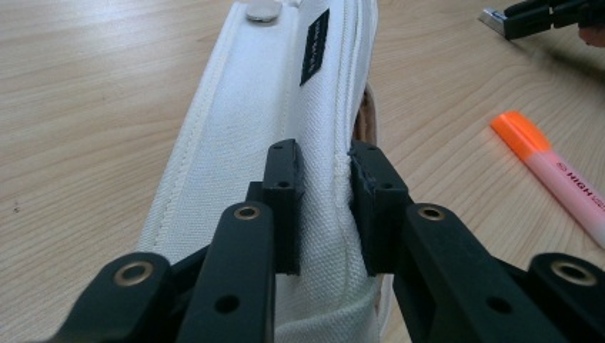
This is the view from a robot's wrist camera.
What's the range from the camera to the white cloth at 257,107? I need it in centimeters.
20.0 centimeters
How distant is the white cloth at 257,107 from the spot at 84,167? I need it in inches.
4.0 inches
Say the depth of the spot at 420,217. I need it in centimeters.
7.3 centimeters
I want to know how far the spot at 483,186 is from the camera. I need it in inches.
8.6 inches
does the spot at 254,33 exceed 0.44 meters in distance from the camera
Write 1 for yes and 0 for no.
0
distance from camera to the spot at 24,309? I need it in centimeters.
12.7 centimeters
